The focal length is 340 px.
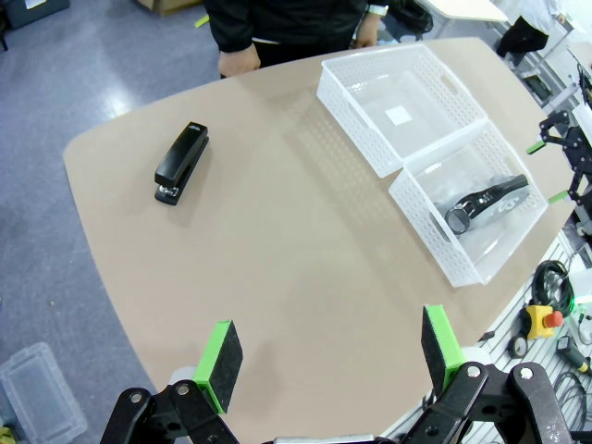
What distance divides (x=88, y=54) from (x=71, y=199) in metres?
1.026

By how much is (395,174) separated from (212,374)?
0.505 meters

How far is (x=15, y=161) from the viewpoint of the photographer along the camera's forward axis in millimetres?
1255

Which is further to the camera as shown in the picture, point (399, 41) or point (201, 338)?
point (399, 41)

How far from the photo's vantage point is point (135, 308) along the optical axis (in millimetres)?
374

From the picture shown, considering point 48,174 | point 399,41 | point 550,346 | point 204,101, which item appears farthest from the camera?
point 399,41

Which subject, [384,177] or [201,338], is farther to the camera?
[384,177]

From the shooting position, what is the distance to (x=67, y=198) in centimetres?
127.5

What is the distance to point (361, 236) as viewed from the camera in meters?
0.488

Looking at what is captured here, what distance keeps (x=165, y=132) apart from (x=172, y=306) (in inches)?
10.27

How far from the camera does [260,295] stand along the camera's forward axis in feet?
1.381

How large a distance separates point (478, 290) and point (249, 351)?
15.30 inches

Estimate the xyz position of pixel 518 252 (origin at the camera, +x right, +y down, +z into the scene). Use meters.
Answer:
(0.441, 0.052, 0.565)

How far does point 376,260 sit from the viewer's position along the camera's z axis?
48.0 cm

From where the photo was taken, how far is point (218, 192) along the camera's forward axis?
1.504 feet

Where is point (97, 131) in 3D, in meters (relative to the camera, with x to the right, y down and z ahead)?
(-0.310, -0.148, 0.445)

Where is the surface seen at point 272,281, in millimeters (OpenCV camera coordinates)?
(-32, 71, 431)

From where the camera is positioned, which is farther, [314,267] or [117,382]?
[117,382]

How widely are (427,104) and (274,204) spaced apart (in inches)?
16.58

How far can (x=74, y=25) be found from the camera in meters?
1.665

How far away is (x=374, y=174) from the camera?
1.759 ft

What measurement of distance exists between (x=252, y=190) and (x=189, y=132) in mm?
122

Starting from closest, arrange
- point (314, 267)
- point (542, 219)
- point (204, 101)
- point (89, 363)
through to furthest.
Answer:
point (314, 267) < point (204, 101) < point (542, 219) < point (89, 363)
